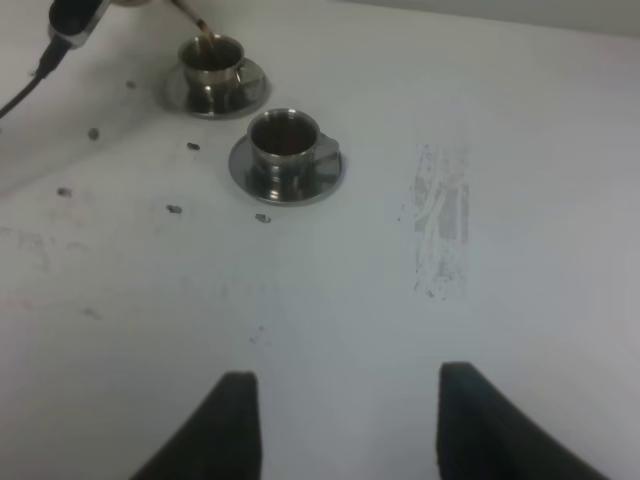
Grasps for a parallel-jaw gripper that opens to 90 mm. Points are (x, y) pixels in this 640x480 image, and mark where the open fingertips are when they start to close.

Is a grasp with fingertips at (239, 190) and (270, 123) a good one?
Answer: Yes

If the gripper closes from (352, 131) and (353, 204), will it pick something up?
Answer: No

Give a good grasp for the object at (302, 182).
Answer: [[233, 163], [341, 161]]

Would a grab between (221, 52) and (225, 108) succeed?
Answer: Yes

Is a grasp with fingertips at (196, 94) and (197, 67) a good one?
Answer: No

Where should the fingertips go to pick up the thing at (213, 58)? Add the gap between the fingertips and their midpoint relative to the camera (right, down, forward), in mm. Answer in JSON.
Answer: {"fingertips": [[171, 103], [268, 90]], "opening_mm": 90, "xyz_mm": [-89, -135, 553]}

